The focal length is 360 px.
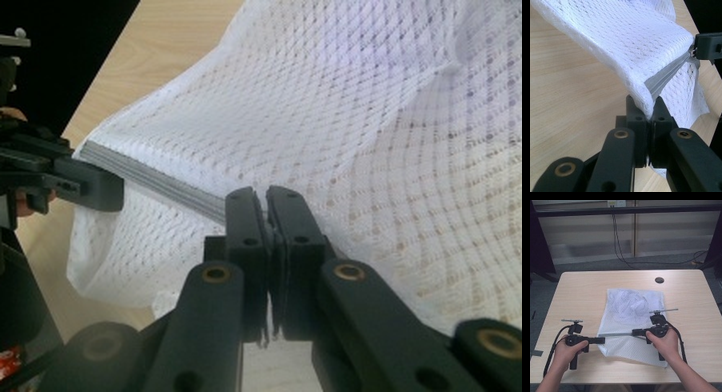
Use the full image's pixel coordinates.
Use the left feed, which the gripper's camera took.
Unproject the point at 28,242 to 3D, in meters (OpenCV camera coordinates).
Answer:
(-0.254, 0.051, 0.363)

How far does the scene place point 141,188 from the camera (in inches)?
6.46

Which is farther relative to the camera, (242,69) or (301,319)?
(242,69)

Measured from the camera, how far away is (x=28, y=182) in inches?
6.36

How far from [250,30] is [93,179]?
0.417 feet

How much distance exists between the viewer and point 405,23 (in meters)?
0.163

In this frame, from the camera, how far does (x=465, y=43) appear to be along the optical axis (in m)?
0.142

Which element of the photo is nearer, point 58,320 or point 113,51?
point 58,320

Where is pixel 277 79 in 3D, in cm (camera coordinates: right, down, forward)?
(0.9, -6.7, 20.4)

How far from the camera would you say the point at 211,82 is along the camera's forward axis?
20.6 centimetres

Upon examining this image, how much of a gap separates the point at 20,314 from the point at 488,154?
1.301 metres

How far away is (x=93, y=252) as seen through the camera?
6.88 inches

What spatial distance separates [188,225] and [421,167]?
3.80 inches

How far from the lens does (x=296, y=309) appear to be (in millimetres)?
80

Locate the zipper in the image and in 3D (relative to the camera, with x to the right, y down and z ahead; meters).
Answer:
(154, 180), at (-0.045, -0.006, 0.145)

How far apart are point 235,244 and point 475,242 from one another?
0.307 ft

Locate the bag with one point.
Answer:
[382, 123]

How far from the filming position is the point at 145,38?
1.245 feet

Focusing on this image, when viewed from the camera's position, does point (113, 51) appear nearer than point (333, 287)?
No
